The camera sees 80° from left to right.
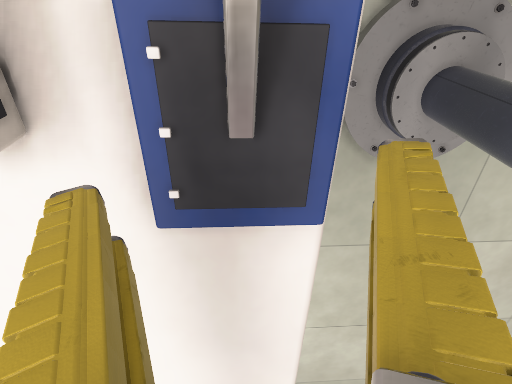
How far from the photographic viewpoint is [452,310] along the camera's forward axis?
6.3 centimetres

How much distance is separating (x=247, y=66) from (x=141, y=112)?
0.075 metres

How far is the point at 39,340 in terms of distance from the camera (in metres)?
0.070

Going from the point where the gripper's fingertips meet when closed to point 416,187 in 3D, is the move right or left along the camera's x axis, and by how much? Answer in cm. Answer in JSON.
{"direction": "right", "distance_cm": 5.8}

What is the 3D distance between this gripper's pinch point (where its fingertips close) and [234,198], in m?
0.073

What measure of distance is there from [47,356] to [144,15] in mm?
156

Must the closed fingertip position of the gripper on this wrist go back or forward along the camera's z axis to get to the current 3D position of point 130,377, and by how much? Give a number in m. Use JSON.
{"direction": "back", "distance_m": 0.055}

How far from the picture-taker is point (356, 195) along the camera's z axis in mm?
1209

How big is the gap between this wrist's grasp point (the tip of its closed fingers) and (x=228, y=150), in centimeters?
6.1

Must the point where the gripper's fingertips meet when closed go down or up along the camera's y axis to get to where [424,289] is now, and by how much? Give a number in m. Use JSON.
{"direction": "down", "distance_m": 0.017}

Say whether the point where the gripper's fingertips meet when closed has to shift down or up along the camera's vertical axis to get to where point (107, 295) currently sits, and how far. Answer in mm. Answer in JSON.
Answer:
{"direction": "down", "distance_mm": 24}

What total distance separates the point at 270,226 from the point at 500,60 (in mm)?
942

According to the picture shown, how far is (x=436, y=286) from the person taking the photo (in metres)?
0.068

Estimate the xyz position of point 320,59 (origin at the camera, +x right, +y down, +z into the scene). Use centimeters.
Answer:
(3.6, -7.5, 17.2)

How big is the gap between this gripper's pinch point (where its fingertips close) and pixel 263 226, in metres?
0.117

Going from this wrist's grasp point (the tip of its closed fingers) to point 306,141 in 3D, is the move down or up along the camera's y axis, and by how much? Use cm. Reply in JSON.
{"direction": "up", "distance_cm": 3.7}

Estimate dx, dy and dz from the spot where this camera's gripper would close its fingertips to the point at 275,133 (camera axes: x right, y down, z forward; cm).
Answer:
(1.8, -4.1, 4.7)

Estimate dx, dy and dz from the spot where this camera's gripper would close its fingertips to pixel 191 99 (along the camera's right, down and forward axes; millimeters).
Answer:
(-32, -59, 32)

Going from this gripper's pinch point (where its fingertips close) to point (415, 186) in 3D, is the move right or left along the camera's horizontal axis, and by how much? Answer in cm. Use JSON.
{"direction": "right", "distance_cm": 5.8}

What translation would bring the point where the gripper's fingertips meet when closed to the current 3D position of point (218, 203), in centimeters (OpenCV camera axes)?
(-2.1, 0.4, 7.3)
